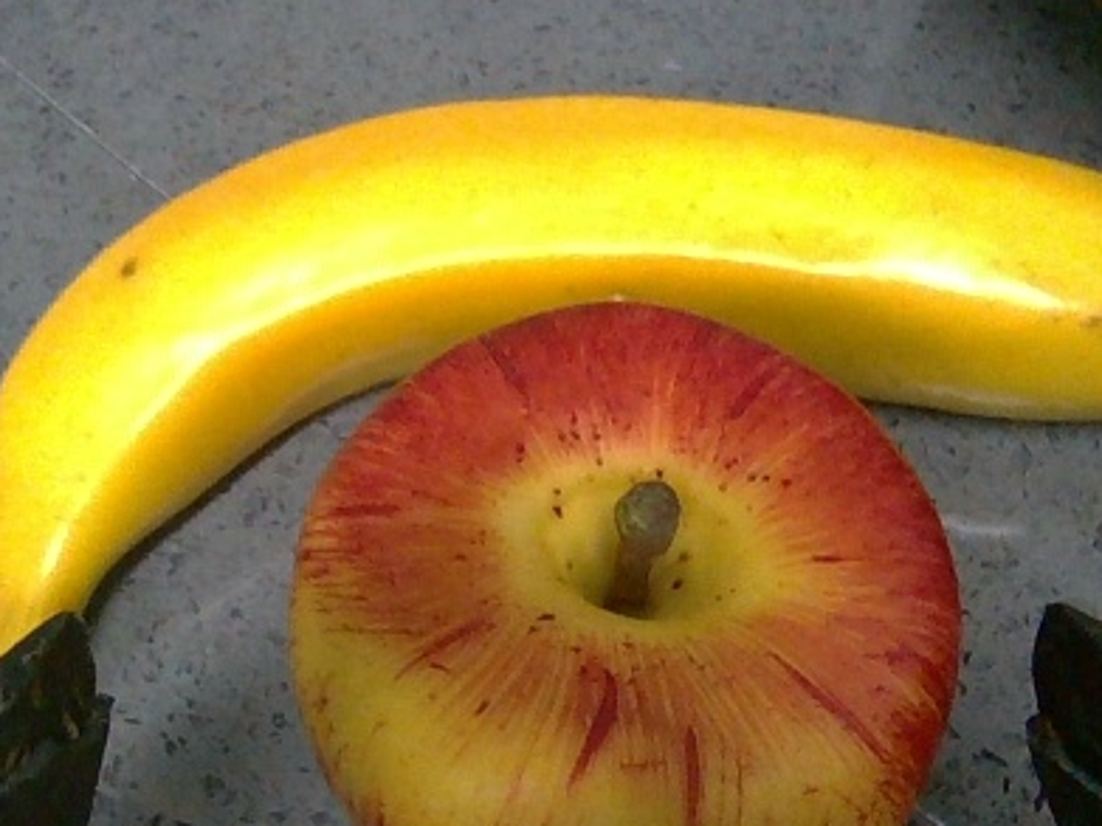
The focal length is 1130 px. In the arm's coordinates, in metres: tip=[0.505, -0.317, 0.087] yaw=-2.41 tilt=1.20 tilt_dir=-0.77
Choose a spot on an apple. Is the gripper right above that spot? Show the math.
Apple: at (624, 604)
Going straight down, the gripper lands at: (538, 626)
Gap right in the picture ≈ 0.008 m
Gap up in the picture ≈ 0.006 m
Picture right, in the arm's axes = (cos(yaw), sin(yaw)) = (cos(-2.41), sin(-2.41)) = (-0.744, -0.668)
Picture up, in the arm's axes = (-sin(yaw), cos(yaw)) = (0.668, -0.744)
Move = gap right · picture right + gap up · picture up = 0.008 · (-0.744, -0.668) + 0.006 · (0.668, -0.744) = (-0.002, -0.010) m
Goal = tip + move = (0.505, -0.317) + (-0.002, -0.010) = (0.503, -0.327) m
Distance to move = √((-0.002)² + (-0.010)²) = 0.010 m
Lined up (within 0.02 m)? 0.010 < 0.02, so yes
